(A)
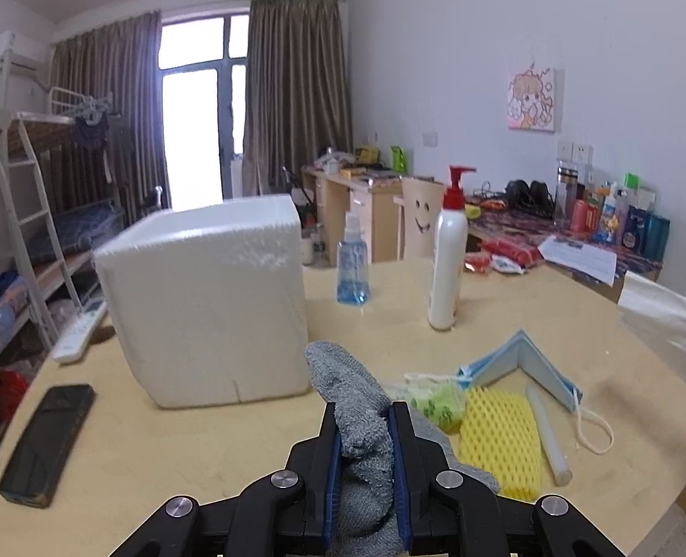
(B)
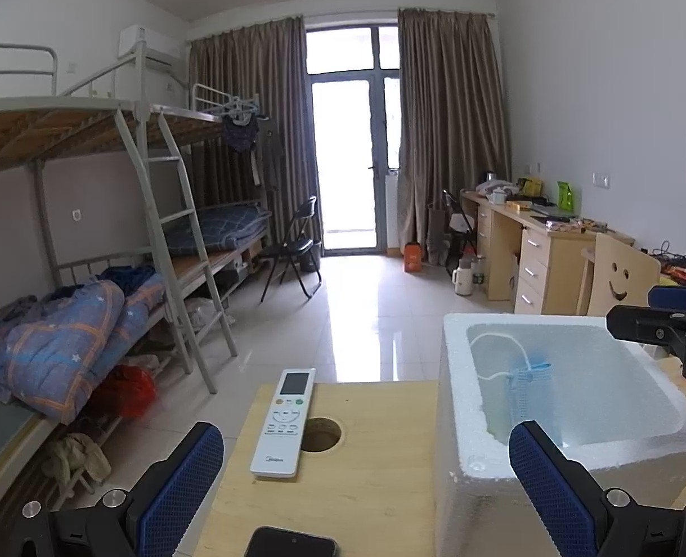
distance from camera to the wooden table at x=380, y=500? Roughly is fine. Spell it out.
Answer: Twenty-eight centimetres.
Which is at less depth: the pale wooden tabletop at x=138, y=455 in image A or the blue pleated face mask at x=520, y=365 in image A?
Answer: The pale wooden tabletop.
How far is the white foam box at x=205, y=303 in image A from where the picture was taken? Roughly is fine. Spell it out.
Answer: Twenty-six centimetres.
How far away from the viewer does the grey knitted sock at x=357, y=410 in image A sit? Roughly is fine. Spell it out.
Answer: Eleven centimetres.
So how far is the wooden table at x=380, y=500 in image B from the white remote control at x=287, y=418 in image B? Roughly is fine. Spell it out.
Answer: Fifteen centimetres.
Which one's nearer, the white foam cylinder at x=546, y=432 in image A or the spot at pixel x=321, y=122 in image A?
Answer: The white foam cylinder at x=546, y=432 in image A.
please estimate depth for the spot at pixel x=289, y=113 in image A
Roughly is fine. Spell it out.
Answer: Three hundred thirty-one centimetres.
